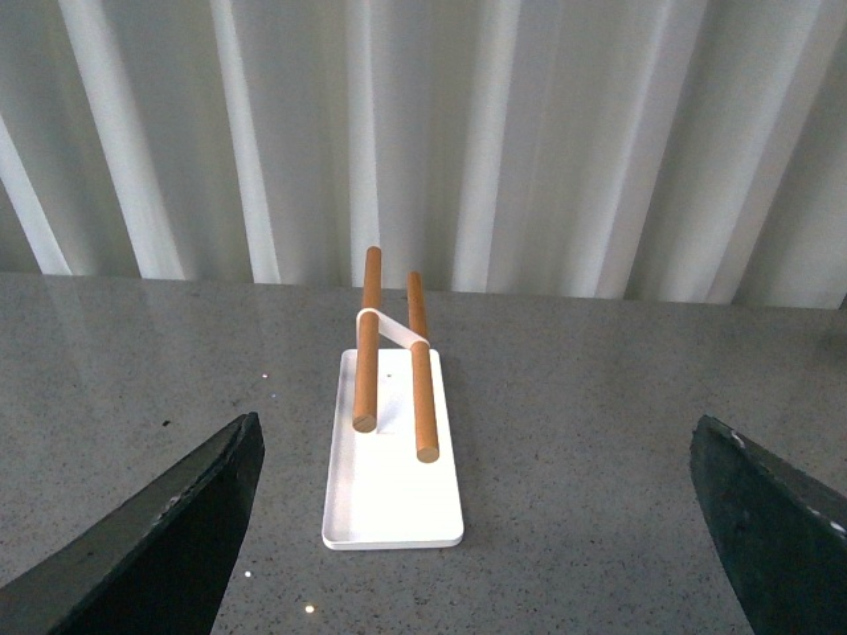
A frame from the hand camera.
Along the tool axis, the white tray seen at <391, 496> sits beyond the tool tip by twenty-two centimetres.
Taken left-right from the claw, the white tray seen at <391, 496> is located three centimetres to the left.
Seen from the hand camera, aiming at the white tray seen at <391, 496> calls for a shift down.
